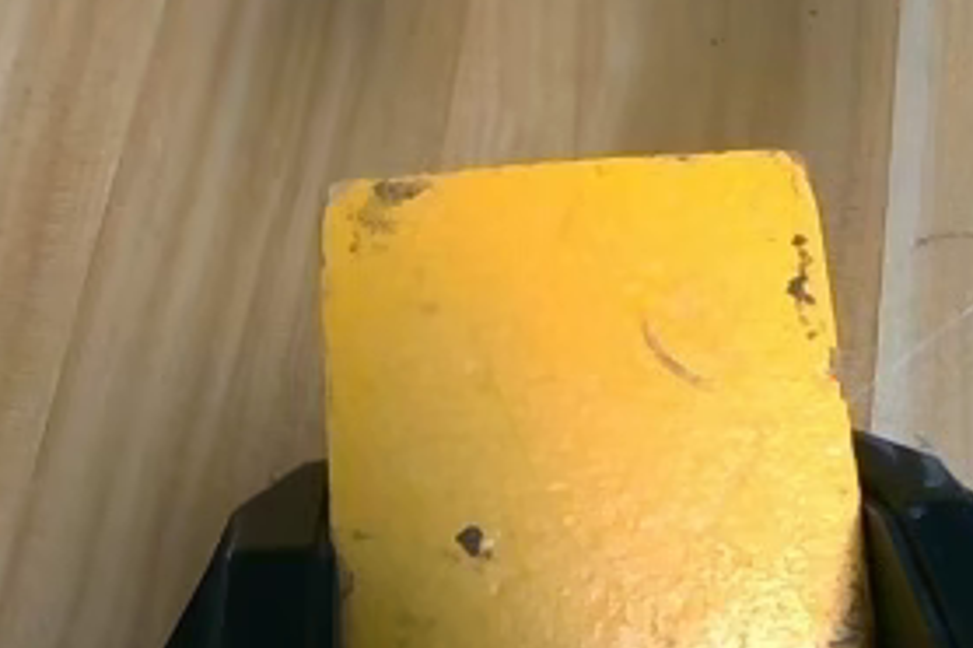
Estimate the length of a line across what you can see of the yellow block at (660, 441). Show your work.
Physical size ≈ 4.3 cm
Edge pixels: (331, 463), (848, 430)
Size in pixels = √((848 − 331)² + (463 − 430)²) = 518 px
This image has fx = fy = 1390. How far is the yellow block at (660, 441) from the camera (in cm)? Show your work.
Depth = focal length × physical size ÷ size in pixels = 1390 × 4.3 ÷ 518 = 11.5 cm
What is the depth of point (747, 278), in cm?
11.7
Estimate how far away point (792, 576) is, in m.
0.111
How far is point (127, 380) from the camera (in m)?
0.239
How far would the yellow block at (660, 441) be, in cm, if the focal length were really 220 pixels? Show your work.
Depth = focal length × physical size ÷ size in pixels = 220 × 4.3 ÷ 518 = 1.8 cm
